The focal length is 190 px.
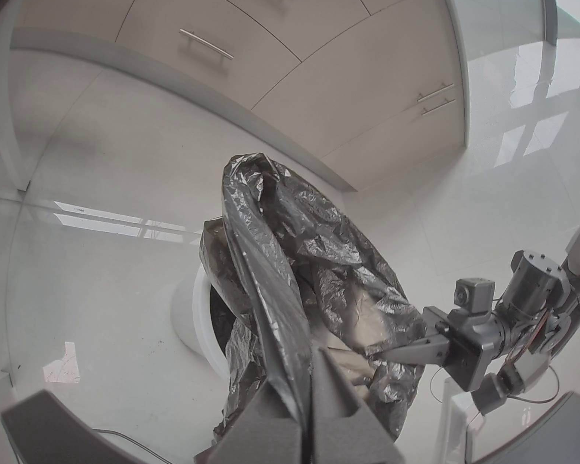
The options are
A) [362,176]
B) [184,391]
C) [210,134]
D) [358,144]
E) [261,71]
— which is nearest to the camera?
[184,391]

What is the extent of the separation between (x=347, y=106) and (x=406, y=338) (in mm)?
691

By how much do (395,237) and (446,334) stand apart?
2.889 feet

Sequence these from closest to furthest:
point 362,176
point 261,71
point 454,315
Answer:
1. point 454,315
2. point 261,71
3. point 362,176

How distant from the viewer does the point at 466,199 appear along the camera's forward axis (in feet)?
2.251

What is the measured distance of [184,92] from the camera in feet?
1.641

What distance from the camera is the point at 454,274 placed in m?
0.679

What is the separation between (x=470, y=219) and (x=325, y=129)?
30.31 inches

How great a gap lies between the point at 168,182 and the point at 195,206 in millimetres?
89

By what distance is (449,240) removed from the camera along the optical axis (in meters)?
0.722

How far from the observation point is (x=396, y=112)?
1.926ft

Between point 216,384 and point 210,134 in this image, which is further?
point 210,134

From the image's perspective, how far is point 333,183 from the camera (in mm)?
1126

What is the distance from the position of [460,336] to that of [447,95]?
32.38 inches

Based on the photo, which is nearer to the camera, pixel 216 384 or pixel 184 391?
pixel 184 391

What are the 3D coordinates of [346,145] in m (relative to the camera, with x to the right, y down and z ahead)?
(0.236, -0.371, 0.753)

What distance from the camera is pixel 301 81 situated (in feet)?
1.584

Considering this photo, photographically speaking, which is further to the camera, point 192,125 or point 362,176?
point 362,176

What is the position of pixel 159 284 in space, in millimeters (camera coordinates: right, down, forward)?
(-262, 100, 333)

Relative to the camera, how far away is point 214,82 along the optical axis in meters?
0.452

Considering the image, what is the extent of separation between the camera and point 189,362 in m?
0.308

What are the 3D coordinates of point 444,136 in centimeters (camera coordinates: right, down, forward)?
(71.0, -46.1, 67.6)

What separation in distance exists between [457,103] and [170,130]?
99.9cm
